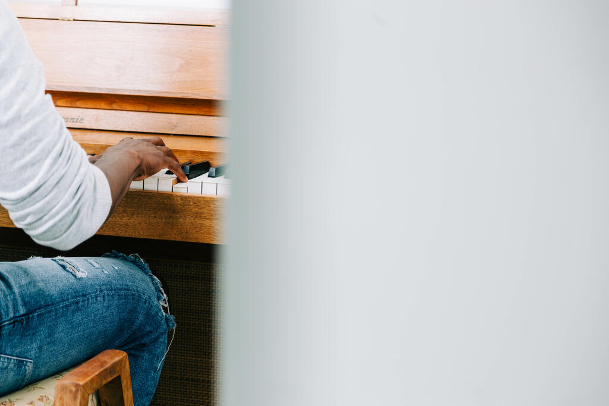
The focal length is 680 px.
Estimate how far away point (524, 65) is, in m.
0.44
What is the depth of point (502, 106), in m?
0.44
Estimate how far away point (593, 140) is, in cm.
44.5
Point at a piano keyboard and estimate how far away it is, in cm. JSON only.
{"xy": [184, 187], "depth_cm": 113.0}
